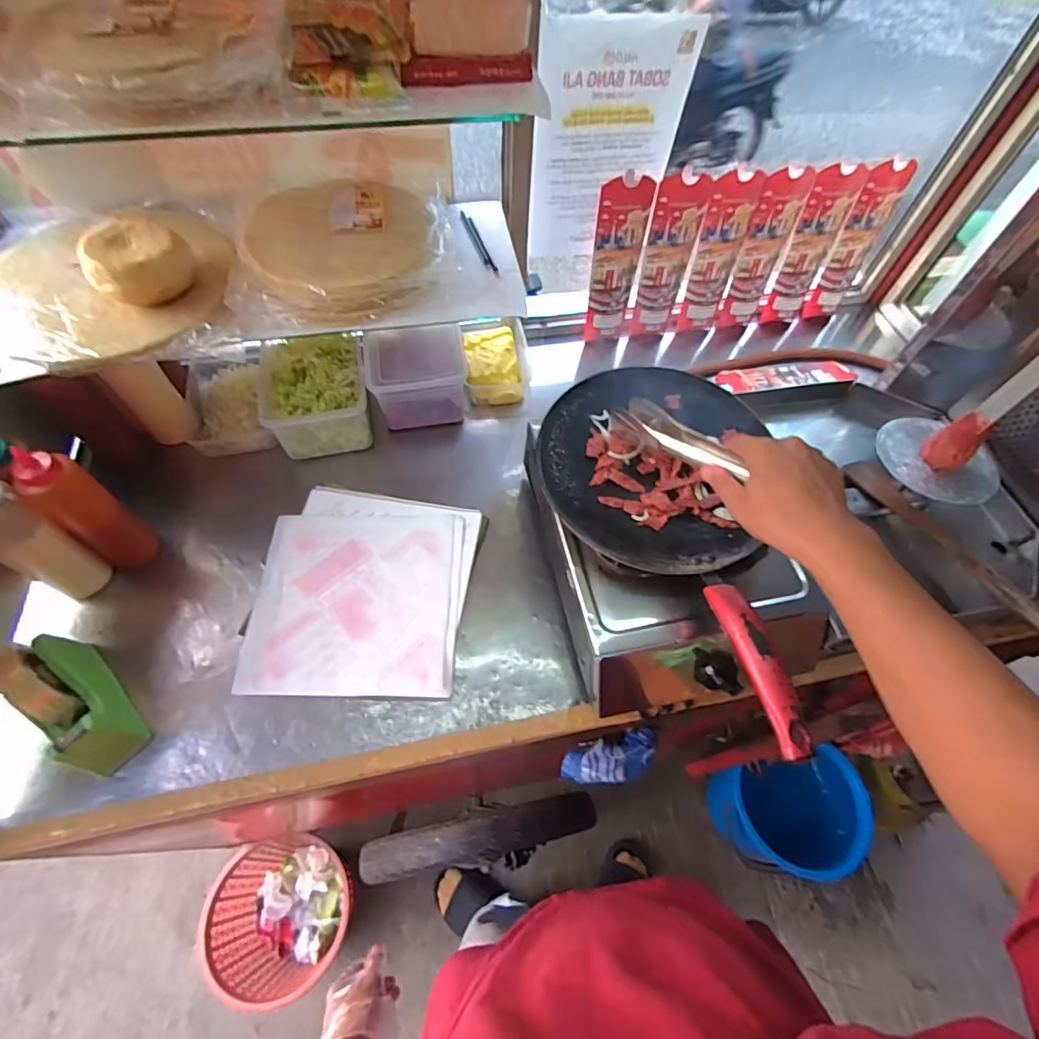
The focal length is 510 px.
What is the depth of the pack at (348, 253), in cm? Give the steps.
Endpoints: (238, 252), (436, 252)
Actual size ≈ 24.0 cm
Size in the image = 436 − 238 = 198 px
Distance = focal length × actual size ÷ size in the image = 510 × 24.0 ÷ 198 = 61.8 cm
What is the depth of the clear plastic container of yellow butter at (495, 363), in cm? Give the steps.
Endpoints: (495, 322), (495, 408)
Actual size ≈ 15.0 cm
Size in the image = 408 − 322 = 86 px
Distance = focal length × actual size ÷ size in the image = 510 × 15.0 ÷ 86 = 89.0 cm
